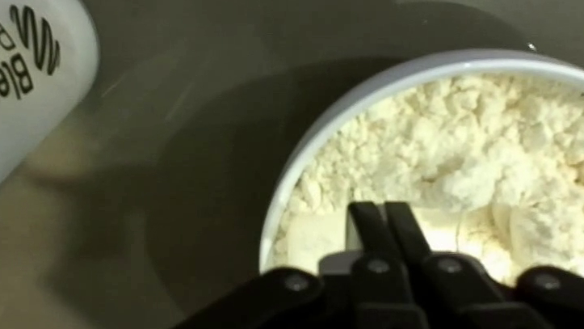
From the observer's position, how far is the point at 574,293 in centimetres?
11.7

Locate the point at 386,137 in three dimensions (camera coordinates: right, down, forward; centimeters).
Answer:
(3.4, -1.0, 21.8)

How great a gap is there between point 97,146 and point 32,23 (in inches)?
3.50

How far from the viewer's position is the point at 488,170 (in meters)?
0.211

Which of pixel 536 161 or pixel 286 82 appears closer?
pixel 536 161

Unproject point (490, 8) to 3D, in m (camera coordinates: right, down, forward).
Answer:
(0.083, -0.066, 0.255)

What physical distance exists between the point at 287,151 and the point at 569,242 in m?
0.127

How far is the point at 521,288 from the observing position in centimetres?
12.4

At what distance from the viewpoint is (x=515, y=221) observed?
0.216m

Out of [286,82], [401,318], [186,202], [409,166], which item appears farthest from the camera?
[186,202]

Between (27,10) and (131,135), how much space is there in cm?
8.6

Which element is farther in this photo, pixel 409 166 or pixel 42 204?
pixel 42 204

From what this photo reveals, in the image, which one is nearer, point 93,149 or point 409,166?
point 409,166

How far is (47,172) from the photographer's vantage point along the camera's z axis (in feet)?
0.952

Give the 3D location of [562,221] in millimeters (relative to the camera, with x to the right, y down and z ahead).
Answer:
(97, 20, 214)

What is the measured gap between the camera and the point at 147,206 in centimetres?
29.6

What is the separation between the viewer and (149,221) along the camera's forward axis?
11.77 inches

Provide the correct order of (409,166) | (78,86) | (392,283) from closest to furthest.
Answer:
(392,283), (409,166), (78,86)

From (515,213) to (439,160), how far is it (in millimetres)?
34

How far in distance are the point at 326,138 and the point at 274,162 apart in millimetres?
83

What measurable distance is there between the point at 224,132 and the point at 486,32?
0.408 feet

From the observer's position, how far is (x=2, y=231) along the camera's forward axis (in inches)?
11.97

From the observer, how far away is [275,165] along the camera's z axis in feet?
0.936
